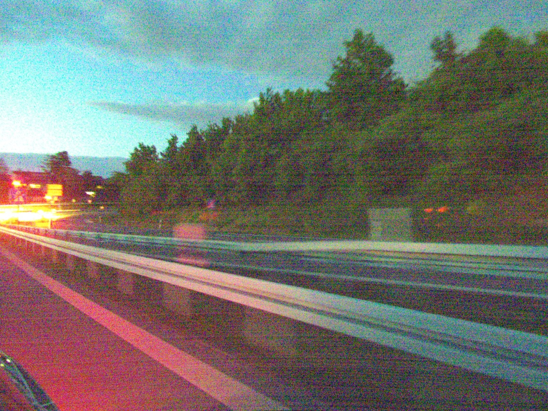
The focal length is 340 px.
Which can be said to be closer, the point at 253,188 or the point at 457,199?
the point at 457,199

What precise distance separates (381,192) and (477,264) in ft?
64.2

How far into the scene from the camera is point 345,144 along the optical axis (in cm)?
2995

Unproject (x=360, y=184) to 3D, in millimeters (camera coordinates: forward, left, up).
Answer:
(26918, -6859, 1626)

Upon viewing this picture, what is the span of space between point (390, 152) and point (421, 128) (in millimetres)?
3014

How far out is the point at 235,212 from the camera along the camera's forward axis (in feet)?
112

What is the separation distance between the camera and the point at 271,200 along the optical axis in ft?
106

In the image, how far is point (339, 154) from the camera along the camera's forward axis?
30.0 meters

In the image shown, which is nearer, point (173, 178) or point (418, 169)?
point (418, 169)

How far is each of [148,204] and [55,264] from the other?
42442 mm

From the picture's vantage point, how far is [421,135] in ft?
95.3

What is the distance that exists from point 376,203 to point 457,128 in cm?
705

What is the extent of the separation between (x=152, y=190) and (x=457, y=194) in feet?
133

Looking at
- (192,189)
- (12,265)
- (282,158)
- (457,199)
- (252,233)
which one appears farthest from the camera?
(192,189)

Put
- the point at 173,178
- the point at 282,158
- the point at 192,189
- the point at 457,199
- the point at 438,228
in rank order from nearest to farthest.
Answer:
the point at 438,228 → the point at 457,199 → the point at 282,158 → the point at 192,189 → the point at 173,178

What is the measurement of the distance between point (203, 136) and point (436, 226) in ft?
125

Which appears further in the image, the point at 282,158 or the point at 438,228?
the point at 282,158

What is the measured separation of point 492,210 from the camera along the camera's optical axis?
1814cm

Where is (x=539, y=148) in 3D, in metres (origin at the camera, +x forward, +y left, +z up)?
(20.54, -16.60, 3.47)

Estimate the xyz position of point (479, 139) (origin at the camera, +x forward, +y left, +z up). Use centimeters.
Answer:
(2031, -1257, 392)

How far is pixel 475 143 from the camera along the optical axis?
19.6 metres

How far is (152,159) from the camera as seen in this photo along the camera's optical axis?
208 feet

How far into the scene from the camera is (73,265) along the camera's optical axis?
33.4 feet
